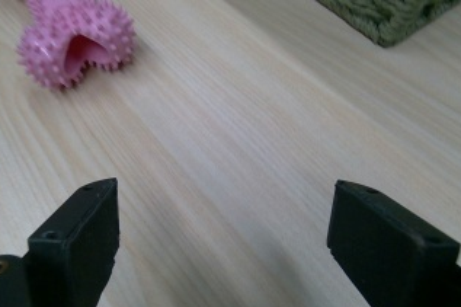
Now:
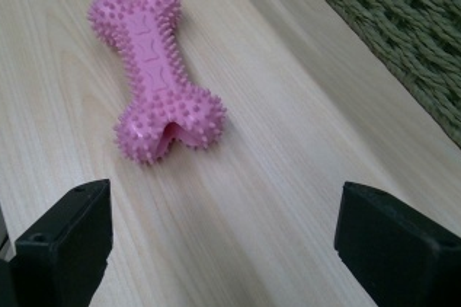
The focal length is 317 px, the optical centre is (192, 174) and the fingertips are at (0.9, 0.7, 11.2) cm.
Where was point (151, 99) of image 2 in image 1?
[52, 15]
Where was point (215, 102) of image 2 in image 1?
[119, 11]
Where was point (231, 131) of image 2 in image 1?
[146, 51]
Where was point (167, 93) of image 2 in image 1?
[69, 8]
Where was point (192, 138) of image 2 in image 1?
[102, 51]
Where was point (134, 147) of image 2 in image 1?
[38, 61]
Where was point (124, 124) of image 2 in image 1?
[24, 39]
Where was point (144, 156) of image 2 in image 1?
[52, 72]
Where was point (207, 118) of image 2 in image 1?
[111, 24]
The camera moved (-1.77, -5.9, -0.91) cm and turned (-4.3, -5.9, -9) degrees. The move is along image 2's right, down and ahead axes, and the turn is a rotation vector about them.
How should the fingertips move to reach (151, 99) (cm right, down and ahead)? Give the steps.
In image 1: (52, 15)
Lens distortion: small
With the camera's turn undone = (52, 15) rotated by (4.3, 5.9, 9) degrees = (112, -27)
Parallax in y = -27 - 99 = -126 px
Pixels from centre = -27 - 174 = -201 px
Depth = (focal length * move down - pixels from centre * move ahead) / parallax = (317 * (-5.9) - (-201) * (-0.91)) / (-126) = (-1870.3 - 182.91) / (-126) = -2053.21 / (-126) = 16.3 cm
Right of the camera = (x - centre x) * depth / focal length = (151 - 192) * 16.3 / 317 = -2.1 cm
Down from the camera = (y - centre y) * depth / focal length = (99 - 174) * 16.3 / 317 = -3.9 cm
Offset = (right, down, depth) - fingertips = (-2.1, -3.9, 16.3) - (0.9, 0.7, 11.2) = (-3.0, -4.6, 5.1) cm
If I closed now, would that point be between the fingertips? no
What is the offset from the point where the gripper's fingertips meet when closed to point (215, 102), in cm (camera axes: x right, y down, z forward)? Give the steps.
In image 1: (119, 11)
Lens distortion: small
With the camera's turn undone = (119, 11) rotated by (4.3, 5.9, 9) degrees = (179, -25)
Parallax in y = -25 - 102 = -127 px
Pixels from centre = -25 - 174 = -199 px
Depth = (focal length * move down - pixels from centre * move ahead) / parallax = (317 * (-5.9) - (-199) * (-0.91)) / (-127) = (-1870.3 - 181.09) / (-127) = -2051.39 / (-127) = 16.2 cm
Right of the camera = (x - centre x) * depth / focal length = (215 - 192) * 16.2 / 317 = 1.2 cm
Down from the camera = (y - centre y) * depth / focal length = (102 - 174) * 16.2 / 317 = -3.7 cm
Offset = (right, down, depth) - fingertips = (1.2, -3.7, 16.2) - (0.9, 0.7, 11.2) = (0.3, -4.4, 5.0) cm
If I closed now, would that point be between the fingertips? no
